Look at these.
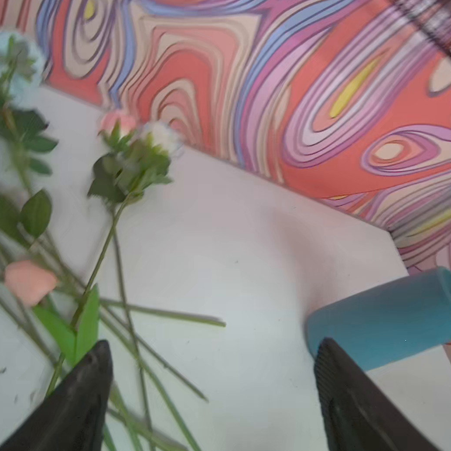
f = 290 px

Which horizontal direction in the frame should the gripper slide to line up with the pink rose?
Left.

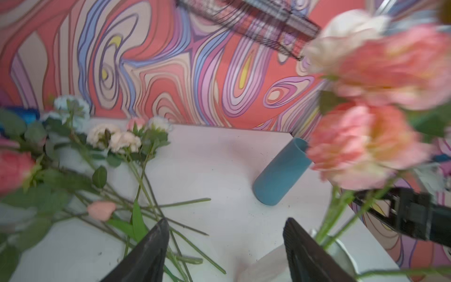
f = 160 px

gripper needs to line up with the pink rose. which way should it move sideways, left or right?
Right.

